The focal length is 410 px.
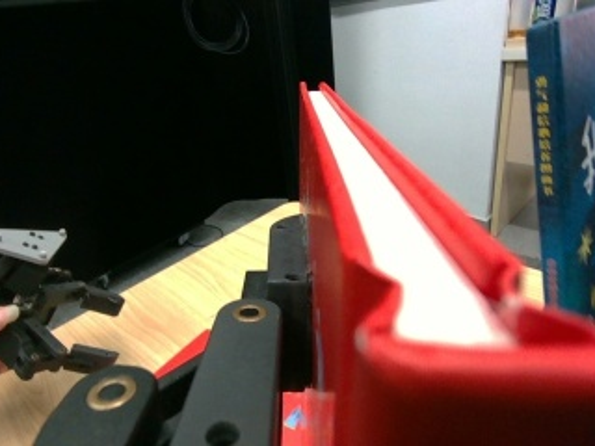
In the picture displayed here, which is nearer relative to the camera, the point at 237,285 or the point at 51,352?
the point at 51,352

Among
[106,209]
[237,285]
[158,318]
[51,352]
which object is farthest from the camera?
[106,209]

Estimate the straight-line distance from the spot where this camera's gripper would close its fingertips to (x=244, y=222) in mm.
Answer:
1881

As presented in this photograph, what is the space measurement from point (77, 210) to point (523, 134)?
1.553 meters

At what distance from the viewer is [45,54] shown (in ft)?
3.739

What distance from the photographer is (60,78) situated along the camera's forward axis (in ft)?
3.896

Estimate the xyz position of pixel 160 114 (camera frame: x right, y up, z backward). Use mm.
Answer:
(-503, 400, -1474)

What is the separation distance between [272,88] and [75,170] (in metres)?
0.809

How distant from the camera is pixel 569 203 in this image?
170mm

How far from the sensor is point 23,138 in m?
1.163

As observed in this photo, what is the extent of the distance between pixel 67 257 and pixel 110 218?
0.643ft

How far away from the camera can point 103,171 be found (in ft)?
4.528

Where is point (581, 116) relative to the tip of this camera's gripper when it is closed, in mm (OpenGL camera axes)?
(112, 51, -58)

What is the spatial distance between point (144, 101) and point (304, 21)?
2.138ft

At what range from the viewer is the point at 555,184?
163mm

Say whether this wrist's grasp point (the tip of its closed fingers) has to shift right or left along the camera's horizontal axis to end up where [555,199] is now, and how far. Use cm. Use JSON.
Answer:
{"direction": "right", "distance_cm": 9.8}

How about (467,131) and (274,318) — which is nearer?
(274,318)

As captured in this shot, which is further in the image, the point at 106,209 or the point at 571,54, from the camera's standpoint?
the point at 106,209

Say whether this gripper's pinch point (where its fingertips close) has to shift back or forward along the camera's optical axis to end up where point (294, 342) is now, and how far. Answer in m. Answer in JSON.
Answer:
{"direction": "back", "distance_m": 0.019}

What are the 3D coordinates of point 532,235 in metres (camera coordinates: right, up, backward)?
(0.926, -0.048, -1.598)

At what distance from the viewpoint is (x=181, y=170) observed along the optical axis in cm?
163.0

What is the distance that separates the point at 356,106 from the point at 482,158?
1.926ft

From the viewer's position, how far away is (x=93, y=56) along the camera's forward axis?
123.8 cm

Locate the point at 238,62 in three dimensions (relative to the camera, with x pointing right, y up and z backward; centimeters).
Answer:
(-23.7, 64.9, -162.2)

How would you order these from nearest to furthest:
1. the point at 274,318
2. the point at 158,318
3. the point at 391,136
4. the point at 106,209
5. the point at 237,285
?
the point at 274,318 < the point at 158,318 < the point at 237,285 < the point at 106,209 < the point at 391,136

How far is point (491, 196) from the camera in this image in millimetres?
1548

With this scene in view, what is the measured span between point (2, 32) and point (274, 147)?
101.4 cm
